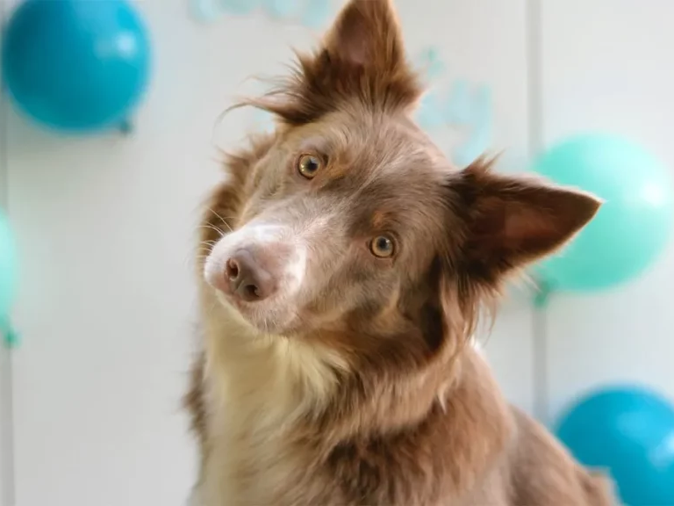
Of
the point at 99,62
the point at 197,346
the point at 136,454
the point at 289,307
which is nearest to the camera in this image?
the point at 289,307

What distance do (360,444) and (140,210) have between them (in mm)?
1497

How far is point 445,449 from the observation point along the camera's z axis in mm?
1709

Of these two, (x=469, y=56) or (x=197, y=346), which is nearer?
(x=197, y=346)

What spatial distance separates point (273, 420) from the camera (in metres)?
1.80

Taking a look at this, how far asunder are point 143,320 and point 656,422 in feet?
6.36

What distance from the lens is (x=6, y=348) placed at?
9.17 ft

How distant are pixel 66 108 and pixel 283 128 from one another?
1.00 metres

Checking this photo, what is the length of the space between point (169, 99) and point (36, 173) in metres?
0.54

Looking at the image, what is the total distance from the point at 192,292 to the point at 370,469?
141 centimetres

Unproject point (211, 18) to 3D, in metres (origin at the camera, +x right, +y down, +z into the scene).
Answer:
(-0.46, -0.85, 2.82)

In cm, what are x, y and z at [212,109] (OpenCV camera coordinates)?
(-46, -53, 286)

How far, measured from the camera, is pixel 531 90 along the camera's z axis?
121 inches

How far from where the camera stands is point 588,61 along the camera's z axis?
3.05m

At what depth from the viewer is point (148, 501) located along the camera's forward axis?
2.90 meters

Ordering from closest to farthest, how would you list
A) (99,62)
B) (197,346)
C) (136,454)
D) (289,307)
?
(289,307), (197,346), (99,62), (136,454)

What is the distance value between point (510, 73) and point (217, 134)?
117 cm

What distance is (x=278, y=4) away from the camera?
2835 millimetres

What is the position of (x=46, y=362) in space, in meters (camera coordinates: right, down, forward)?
(-1.06, 0.40, 2.84)

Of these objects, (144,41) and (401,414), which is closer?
(401,414)

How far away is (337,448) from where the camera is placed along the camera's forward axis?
5.66 feet

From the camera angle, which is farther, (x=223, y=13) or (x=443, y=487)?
(x=223, y=13)

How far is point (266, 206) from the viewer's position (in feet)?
5.46
